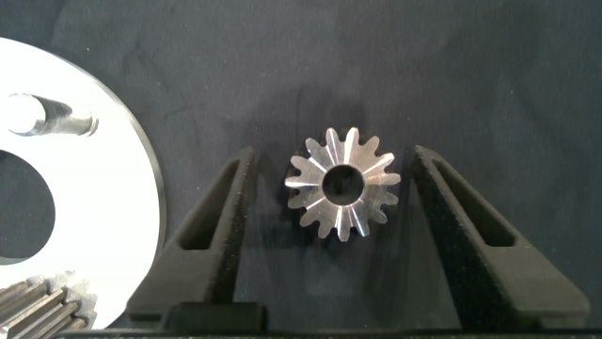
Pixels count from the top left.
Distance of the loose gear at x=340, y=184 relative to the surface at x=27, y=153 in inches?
5.1 in
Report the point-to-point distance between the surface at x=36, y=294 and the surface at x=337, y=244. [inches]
5.1 in
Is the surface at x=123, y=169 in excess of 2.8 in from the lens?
yes
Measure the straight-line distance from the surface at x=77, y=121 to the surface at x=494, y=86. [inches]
6.8 in
